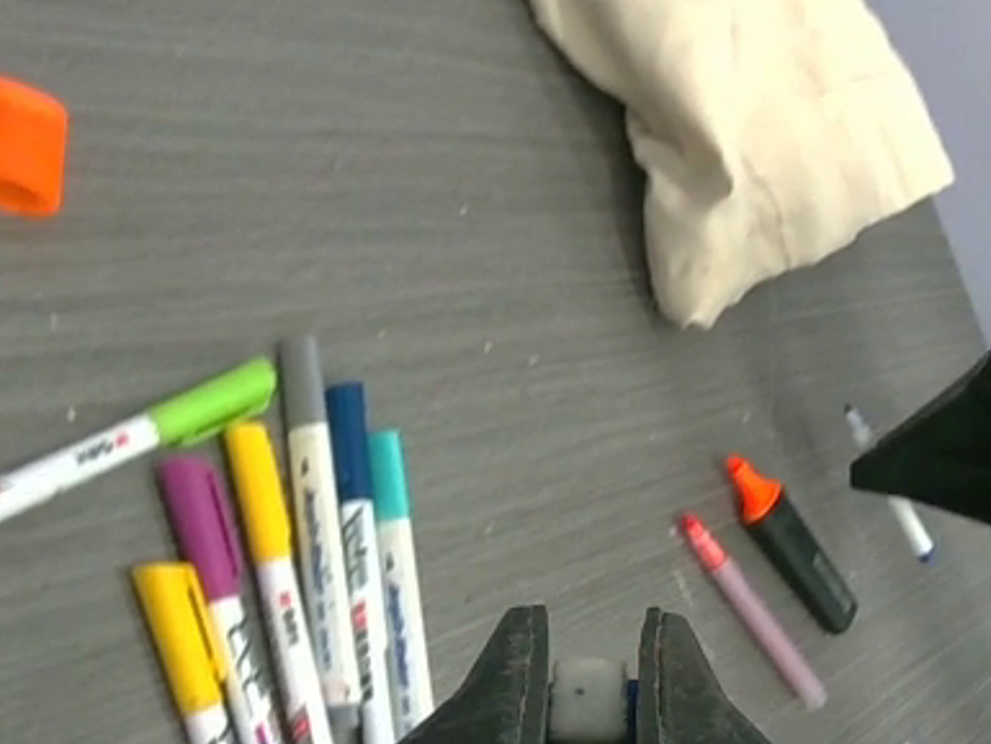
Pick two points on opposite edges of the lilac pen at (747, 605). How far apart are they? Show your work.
Real size ≈ 10.5 cm
Opposite edges: (682, 515), (821, 705)
Size in the image = sqrt((821 - 682)^2 + (705 - 515)^2) = 235 px
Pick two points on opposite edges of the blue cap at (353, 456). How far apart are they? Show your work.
Real size ≈ 3.7 cm
Opposite edges: (343, 386), (359, 498)
Size in the image = sqrt((359 - 343)^2 + (498 - 386)^2) = 113 px
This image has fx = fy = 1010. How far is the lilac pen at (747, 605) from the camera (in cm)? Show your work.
Depth = focal length * real size / size in the image = 1010 * 10.5 / 235 = 45.1 cm
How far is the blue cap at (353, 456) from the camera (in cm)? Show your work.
Depth = focal length * real size / size in the image = 1010 * 3.7 / 113 = 33.1 cm
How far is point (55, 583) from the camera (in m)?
0.258
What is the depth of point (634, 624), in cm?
39.1
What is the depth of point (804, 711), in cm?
44.6
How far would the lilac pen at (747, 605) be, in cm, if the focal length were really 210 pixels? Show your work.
Depth = focal length * real size / size in the image = 210 * 10.5 / 235 = 9.4 cm
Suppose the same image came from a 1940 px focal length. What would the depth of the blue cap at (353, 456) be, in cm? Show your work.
Depth = focal length * real size / size in the image = 1940 * 3.7 / 113 = 63.5 cm
